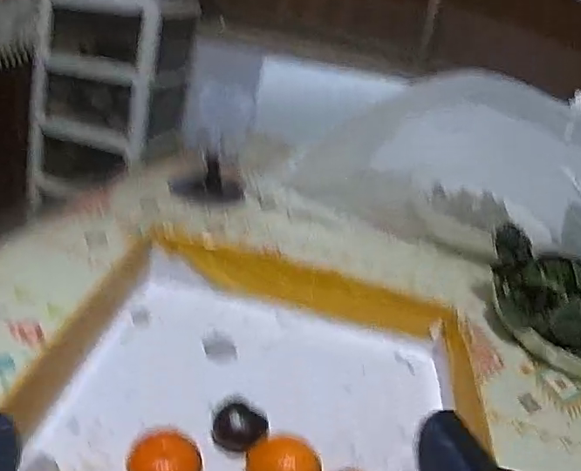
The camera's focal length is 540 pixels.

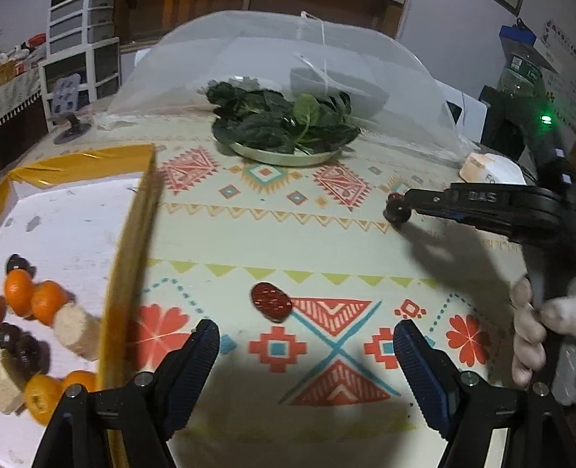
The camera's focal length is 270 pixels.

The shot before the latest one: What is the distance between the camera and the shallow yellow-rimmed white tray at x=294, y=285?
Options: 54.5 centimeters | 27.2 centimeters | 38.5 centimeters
38.5 centimeters
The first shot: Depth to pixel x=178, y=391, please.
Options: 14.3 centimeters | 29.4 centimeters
29.4 centimeters
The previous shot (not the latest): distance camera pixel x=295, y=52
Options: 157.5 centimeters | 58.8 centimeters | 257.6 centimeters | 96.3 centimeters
157.5 centimeters
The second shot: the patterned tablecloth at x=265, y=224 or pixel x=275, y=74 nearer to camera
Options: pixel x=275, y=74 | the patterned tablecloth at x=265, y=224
the patterned tablecloth at x=265, y=224
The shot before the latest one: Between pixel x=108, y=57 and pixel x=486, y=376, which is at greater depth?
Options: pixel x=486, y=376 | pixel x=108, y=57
pixel x=108, y=57
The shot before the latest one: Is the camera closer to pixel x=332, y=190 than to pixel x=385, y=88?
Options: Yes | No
Yes
